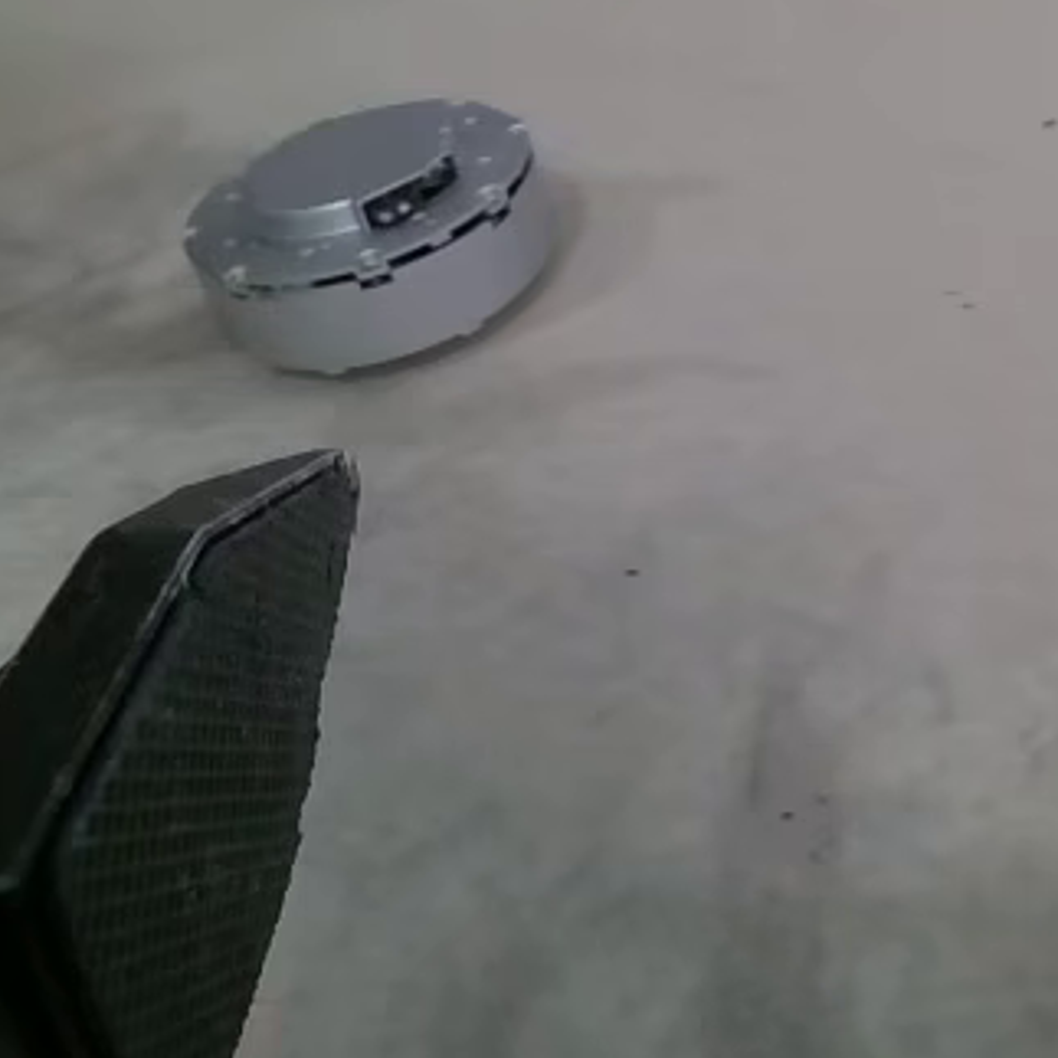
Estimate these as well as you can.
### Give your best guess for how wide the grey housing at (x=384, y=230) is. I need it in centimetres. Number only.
9.0

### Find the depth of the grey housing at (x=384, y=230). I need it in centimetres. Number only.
32.5

